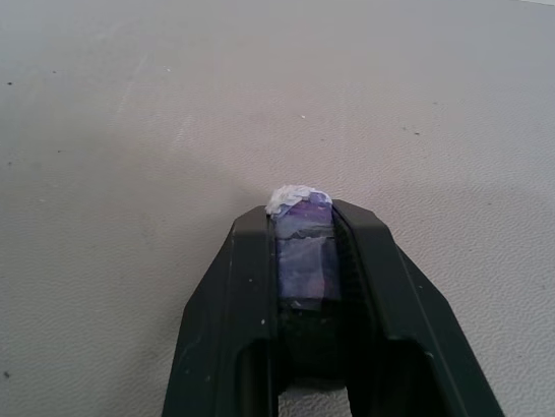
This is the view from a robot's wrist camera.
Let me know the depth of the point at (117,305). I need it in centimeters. It's 9.3 cm away.
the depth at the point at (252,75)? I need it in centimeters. 16.0 cm from the camera.
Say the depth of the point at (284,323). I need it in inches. The point at (284,323) sits about 2.8 in away.
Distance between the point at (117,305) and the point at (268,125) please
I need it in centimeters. My estimate is 7.8 cm.
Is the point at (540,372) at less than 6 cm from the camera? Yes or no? No
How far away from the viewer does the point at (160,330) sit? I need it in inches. Maybe 3.6 in.
